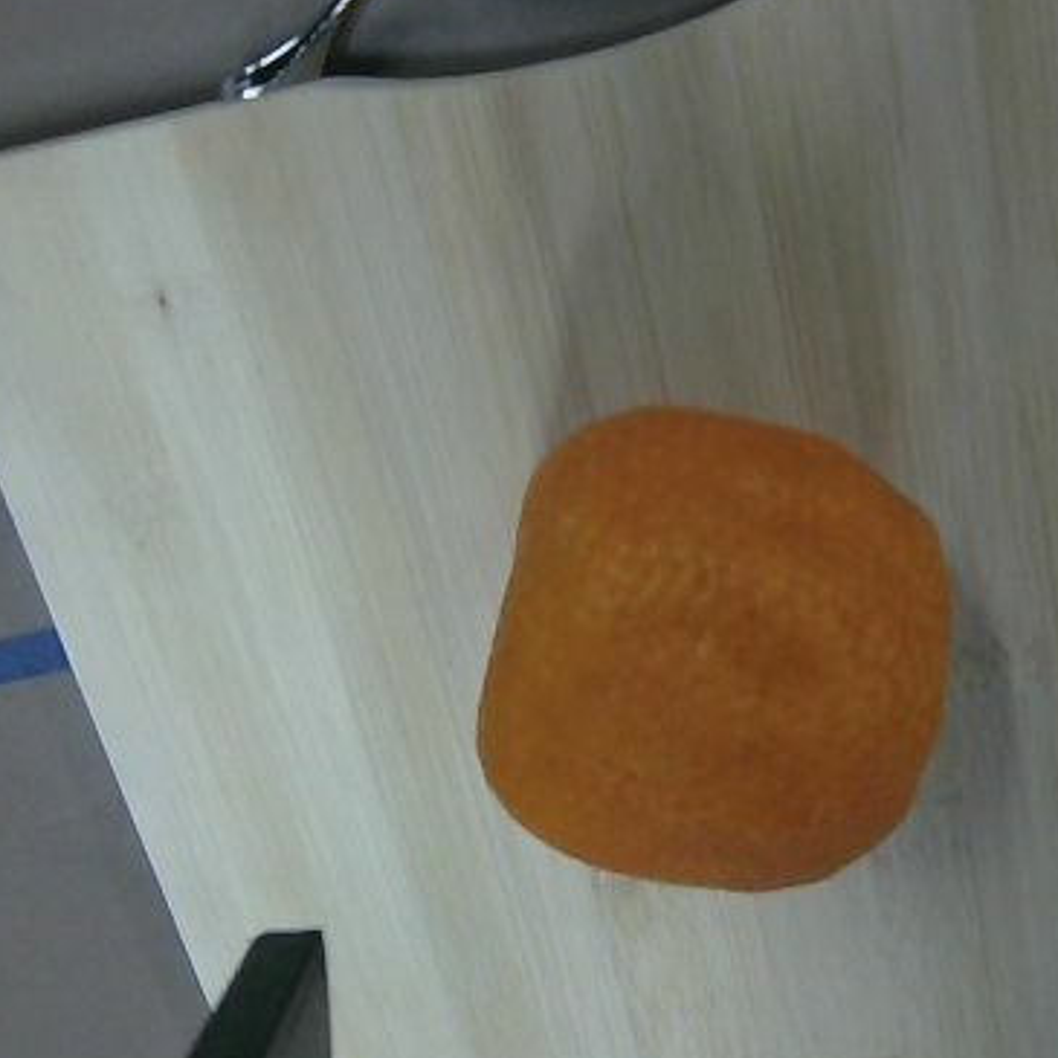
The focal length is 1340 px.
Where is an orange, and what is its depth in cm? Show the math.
Location: (720, 665)
Opposite edges: (675, 878), (772, 428)
Size in the image = sqrt((772 - 675)**2 + (878 - 428)**2) = 460 px
Real size ~ 6.8 cm
Depth = focal length * real size / size in the image = 1340 * 6.8 / 460 = 19.8 cm
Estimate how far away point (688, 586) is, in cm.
18.4
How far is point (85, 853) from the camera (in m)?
0.296
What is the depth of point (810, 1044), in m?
0.290
